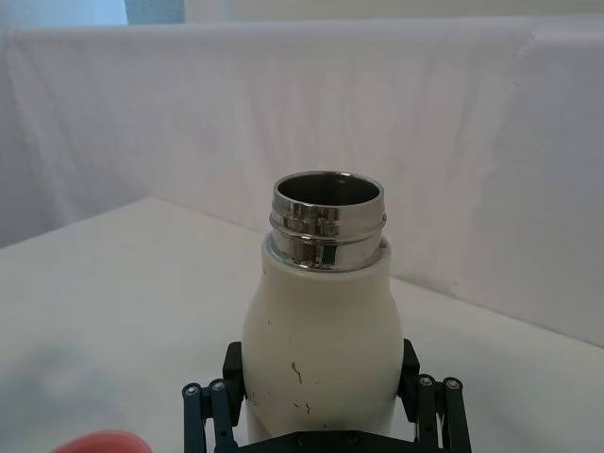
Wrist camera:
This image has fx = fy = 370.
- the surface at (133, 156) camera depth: 0.70 meters
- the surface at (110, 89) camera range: 0.65 meters
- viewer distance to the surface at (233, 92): 0.51 meters
